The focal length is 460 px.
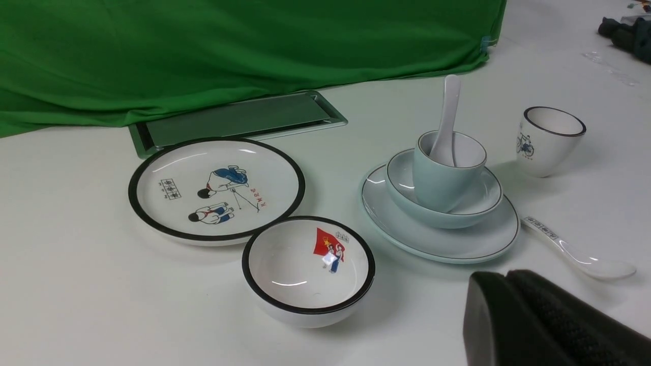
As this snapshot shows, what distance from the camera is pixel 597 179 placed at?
25.26 inches

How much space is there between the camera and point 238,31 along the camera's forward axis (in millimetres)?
666

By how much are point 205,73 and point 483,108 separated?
459 mm

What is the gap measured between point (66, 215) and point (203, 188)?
0.464 ft

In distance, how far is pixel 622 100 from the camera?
34.19 inches

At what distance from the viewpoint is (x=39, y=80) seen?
0.582 meters

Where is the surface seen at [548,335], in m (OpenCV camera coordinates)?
(0.042, 0.028, 0.088)

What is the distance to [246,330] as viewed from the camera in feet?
1.291

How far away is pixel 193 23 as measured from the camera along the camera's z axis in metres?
0.626

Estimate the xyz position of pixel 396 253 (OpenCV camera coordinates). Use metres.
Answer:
(0.074, 0.069, 0.483)

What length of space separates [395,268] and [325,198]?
5.05 inches

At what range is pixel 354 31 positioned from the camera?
0.762 metres

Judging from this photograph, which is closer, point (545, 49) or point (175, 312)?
point (175, 312)

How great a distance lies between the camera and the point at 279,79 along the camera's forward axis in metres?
0.736

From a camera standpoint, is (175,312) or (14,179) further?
(14,179)

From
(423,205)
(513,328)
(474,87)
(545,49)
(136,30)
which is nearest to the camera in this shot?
(513,328)

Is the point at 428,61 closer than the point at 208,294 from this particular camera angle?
No

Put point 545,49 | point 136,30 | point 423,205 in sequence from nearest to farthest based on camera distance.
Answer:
point 423,205
point 136,30
point 545,49

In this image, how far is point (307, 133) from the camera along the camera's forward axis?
2.179 feet

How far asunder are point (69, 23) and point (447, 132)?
47.0 cm

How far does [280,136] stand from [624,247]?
44.7 centimetres

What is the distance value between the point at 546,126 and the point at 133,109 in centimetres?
56.8

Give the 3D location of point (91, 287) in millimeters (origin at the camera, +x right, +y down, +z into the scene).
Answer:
(-211, 89, 415)
